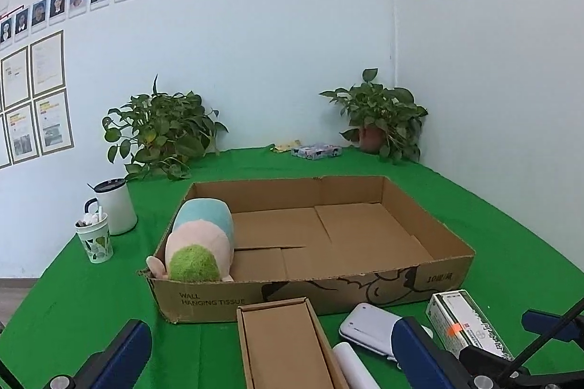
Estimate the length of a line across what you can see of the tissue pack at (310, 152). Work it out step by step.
True span ≈ 24.7 cm
Endpoints: (291, 152), (342, 152)
Span in pixels = 342 − 291 = 51 px
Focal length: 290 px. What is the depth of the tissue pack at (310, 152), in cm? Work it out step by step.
Distance from the camera = focal length × true span ÷ span in pixels = 290 × 24.7 ÷ 51 = 140.5 cm
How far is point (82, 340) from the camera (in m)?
0.369
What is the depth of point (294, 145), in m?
1.465
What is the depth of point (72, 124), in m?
1.341
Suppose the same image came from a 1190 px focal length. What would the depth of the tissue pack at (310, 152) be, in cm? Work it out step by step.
Distance from the camera = focal length × true span ÷ span in pixels = 1190 × 24.7 ÷ 51 = 576.3 cm
